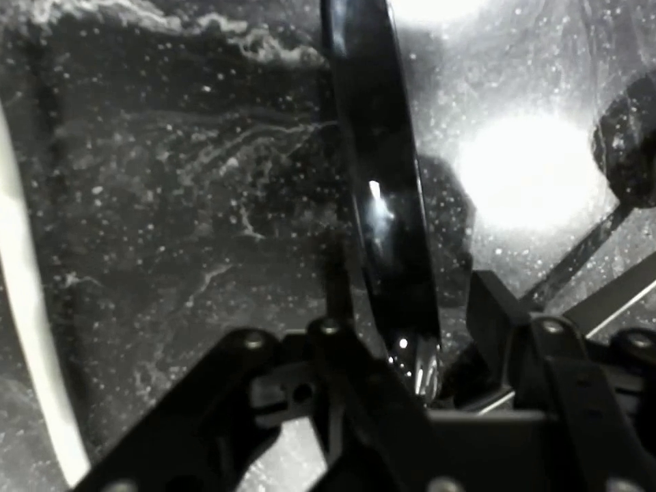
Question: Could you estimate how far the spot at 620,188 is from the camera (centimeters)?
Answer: ~17.0 centimeters

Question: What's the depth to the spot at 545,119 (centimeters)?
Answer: ~15.9 centimeters

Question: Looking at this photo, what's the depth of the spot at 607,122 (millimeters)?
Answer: ~161 millimeters

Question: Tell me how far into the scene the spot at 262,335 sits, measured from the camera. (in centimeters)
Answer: ~11.9 centimeters

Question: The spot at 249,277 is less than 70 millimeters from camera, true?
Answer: no

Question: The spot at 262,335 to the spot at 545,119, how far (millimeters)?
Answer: ~111 millimeters

